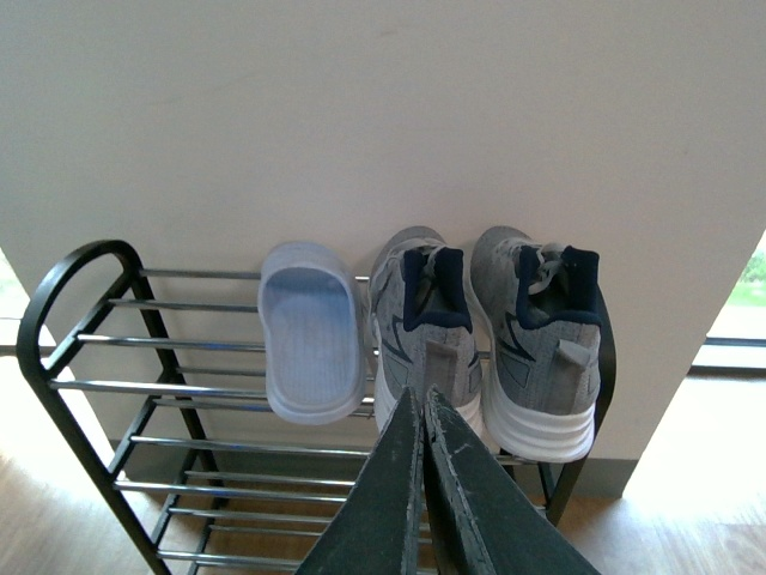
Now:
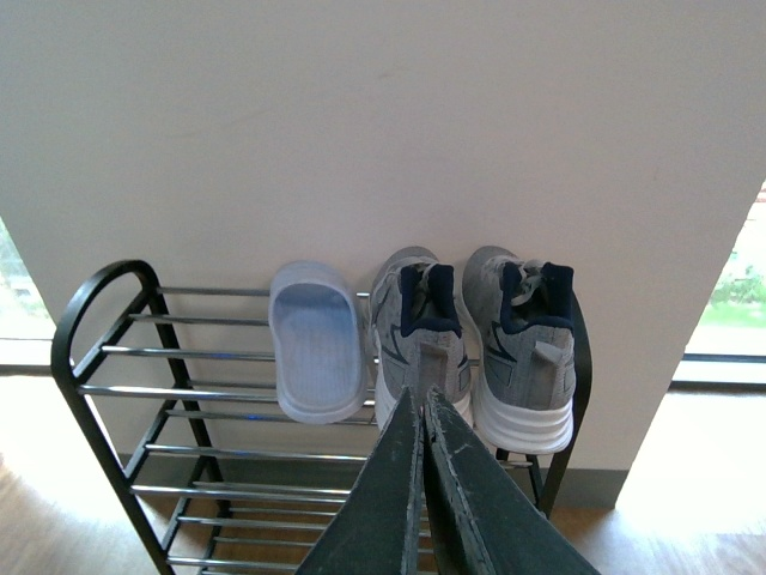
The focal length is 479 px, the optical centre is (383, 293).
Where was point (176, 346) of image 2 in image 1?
[163, 334]
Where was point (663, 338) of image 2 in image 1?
[684, 326]
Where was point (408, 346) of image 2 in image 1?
[412, 343]
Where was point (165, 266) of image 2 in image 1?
[149, 246]
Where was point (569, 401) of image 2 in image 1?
[592, 405]
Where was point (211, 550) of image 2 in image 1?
[205, 538]
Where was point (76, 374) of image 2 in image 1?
[46, 366]
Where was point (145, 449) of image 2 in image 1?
[130, 441]
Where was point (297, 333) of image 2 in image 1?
[289, 322]
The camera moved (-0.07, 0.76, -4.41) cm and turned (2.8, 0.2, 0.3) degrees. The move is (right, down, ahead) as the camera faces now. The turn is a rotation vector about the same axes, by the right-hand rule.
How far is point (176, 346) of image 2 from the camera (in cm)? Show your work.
Same point in image 1: (163, 334)
Lens distortion: small
Without the rotation = (163, 334) rotated by (-2.8, -0.2, -0.3) degrees = (160, 359)
Shift in x = 160 - 176 = -16 px
Pixels from centre = 160 - 383 = -223 px
Depth = (focal length * move right - pixels from centre * move ahead) / shift = (479 * (-0.07) - (-223) * (-4.41)) / (-16) = (-33.53 - 983.43) / (-16) = -1016.96 / (-16) = 63.6 cm
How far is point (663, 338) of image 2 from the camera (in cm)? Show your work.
Same point in image 1: (684, 326)
Lens distortion: small
Without the rotation = (684, 326) rotated by (-2.8, -0.2, -0.3) degrees = (683, 348)
Shift in x = 683 - 663 = 20 px
Pixels from centre = 683 - 383 = 300 px
Depth = (focal length * move right - pixels from centre * move ahead) / shift = (479 * (-0.07) - 300 * (-4.41)) / 20 = (-33.53 - (-1323)) / 20 = 1289.47 / 20 = 64.5 cm
